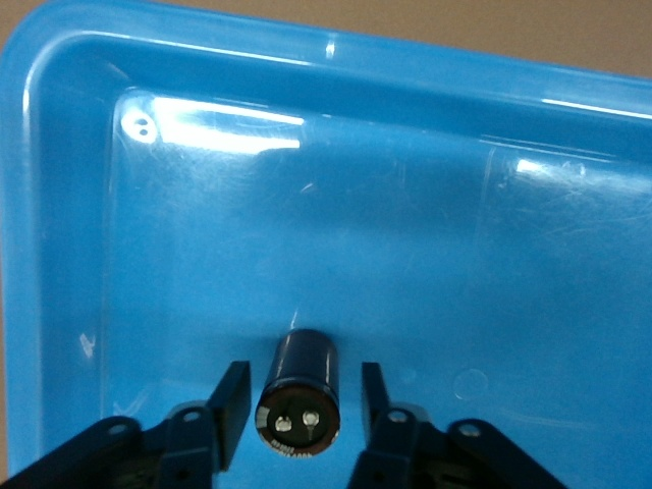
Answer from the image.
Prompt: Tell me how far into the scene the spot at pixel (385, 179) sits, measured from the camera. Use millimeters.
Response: 163

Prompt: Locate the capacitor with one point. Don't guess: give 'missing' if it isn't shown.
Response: (300, 392)

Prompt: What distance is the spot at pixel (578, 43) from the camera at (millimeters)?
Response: 152

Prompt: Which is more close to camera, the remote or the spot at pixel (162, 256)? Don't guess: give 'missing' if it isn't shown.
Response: missing

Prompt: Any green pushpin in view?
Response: no

